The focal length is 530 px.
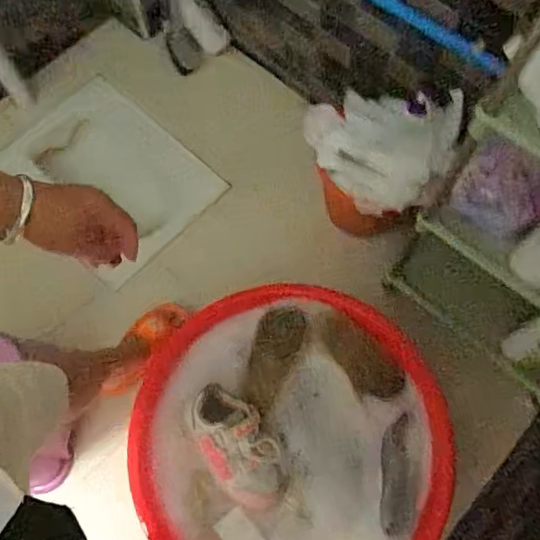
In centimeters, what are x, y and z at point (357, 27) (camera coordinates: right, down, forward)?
(19.3, -53.4, 115.6)

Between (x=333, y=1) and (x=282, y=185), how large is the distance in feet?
1.450

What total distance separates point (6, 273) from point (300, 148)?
0.812m

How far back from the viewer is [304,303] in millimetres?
1051

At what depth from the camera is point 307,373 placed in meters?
1.033

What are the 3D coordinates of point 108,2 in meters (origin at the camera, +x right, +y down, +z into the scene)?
(-0.421, -0.700, 1.358)

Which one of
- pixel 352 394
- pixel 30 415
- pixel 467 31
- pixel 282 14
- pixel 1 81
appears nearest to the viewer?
pixel 30 415

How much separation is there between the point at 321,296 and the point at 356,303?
6.7cm

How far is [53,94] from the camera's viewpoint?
1462 millimetres

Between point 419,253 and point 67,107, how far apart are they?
1.028m

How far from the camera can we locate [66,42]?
56.20 inches

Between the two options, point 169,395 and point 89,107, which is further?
point 89,107

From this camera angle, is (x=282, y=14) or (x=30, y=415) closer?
(x=30, y=415)

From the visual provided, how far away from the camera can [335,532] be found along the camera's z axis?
0.935 m

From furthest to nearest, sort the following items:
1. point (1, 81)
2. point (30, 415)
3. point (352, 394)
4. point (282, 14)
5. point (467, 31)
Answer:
point (1, 81)
point (282, 14)
point (352, 394)
point (467, 31)
point (30, 415)

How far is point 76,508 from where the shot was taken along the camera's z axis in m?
1.132

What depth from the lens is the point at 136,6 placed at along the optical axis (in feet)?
4.479

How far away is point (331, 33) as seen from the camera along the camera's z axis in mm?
1199

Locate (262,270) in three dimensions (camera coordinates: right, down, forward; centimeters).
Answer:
(-1.9, 0.2, 136.1)

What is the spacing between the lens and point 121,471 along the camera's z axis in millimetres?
1172

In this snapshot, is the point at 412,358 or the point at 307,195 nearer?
the point at 412,358

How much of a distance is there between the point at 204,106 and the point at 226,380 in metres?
0.768

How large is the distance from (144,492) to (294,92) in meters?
0.978
